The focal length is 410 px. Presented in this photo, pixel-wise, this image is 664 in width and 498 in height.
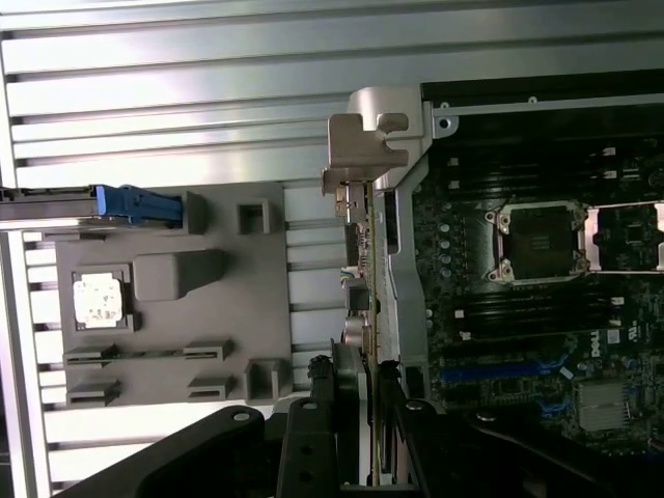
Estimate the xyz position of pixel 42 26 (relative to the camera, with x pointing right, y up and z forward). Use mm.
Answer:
(-276, 218, 387)

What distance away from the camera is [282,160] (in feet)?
1.286

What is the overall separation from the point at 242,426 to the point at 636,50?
48.9 centimetres

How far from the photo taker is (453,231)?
37.7 centimetres

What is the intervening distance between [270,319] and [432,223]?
0.582 feet

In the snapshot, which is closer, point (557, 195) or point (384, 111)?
point (384, 111)

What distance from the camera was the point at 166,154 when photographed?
0.392m

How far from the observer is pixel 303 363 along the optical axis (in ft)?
1.317

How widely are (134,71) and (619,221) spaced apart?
0.483m

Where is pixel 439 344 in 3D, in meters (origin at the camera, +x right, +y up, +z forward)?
(0.102, -0.085, 0.383)

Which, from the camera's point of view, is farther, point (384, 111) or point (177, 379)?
point (177, 379)

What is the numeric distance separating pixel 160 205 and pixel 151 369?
0.177 meters

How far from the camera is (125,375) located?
392mm

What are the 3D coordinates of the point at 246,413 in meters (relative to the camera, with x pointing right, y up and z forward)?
(-0.021, -0.040, 0.103)

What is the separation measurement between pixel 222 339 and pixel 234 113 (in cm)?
21.8

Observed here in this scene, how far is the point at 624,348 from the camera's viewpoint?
1.270 feet

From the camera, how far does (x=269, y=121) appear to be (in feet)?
1.281

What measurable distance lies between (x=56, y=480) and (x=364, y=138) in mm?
476

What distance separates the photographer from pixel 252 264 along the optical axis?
0.392 metres

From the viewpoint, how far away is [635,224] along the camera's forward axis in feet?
1.249
